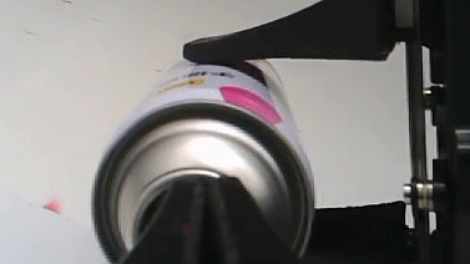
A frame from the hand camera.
from the fingertips, is the can at (261, 130) under 5.3 centimeters away
Options: No | Yes
Yes
